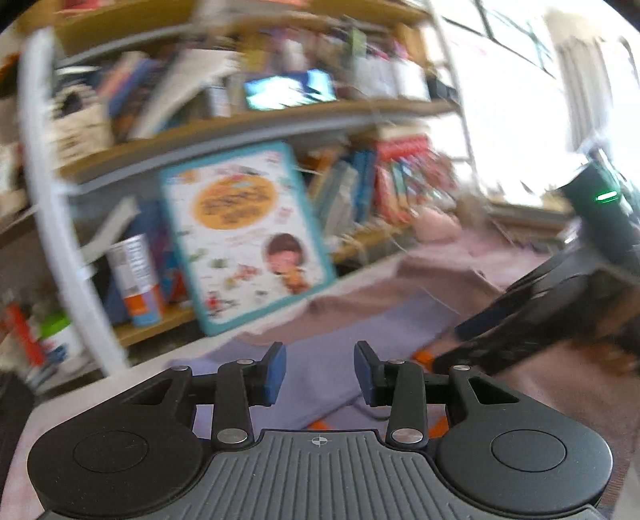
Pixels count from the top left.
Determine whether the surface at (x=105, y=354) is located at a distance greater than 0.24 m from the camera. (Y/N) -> Y
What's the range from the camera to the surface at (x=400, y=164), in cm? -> about 69.4 cm
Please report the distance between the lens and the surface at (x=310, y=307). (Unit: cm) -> about 43.6 cm
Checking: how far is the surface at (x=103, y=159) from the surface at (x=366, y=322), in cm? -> about 45.2 cm
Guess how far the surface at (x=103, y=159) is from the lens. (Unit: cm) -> about 33.6 cm
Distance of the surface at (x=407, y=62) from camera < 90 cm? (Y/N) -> Y
